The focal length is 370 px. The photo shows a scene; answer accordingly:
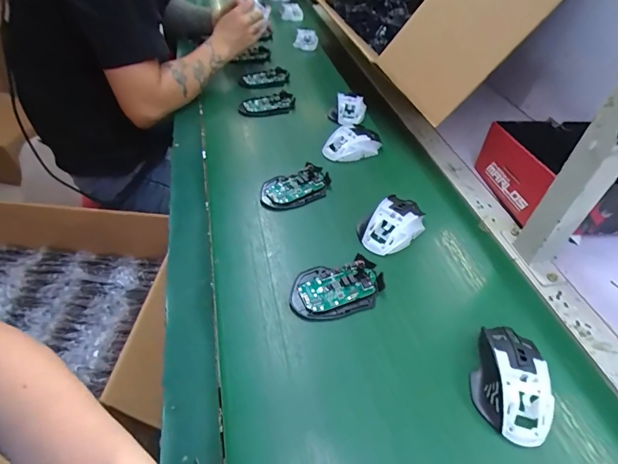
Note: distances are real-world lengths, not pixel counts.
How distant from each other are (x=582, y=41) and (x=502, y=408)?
701 millimetres

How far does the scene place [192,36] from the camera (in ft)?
3.346

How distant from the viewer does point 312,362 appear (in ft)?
1.296

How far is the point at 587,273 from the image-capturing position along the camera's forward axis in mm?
496

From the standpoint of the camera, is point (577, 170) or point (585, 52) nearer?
point (577, 170)

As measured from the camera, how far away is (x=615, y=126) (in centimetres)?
36.1

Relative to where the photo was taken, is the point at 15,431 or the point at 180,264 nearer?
the point at 15,431

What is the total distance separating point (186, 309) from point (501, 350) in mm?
341

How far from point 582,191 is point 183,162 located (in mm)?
560

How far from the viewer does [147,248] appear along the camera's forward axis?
0.814 metres

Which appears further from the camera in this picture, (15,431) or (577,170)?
(577,170)

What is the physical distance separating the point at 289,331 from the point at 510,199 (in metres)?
0.398

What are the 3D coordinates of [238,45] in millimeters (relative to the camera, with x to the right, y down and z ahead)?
(-150, -396, 786)

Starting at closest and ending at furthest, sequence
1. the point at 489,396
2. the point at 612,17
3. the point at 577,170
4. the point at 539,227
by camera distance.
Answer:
1. the point at 489,396
2. the point at 577,170
3. the point at 539,227
4. the point at 612,17

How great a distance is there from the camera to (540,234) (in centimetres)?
46.6

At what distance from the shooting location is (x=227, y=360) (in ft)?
1.242

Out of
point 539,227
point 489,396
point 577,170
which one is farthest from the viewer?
point 539,227

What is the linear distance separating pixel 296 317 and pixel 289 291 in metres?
0.035

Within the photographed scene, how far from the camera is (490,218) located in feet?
1.833

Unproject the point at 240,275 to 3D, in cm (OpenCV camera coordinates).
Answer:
(-8.6, 5.4, 46.2)

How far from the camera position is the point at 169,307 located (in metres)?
0.426

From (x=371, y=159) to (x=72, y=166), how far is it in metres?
1.079

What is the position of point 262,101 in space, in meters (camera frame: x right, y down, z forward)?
(-0.095, -0.266, 0.754)
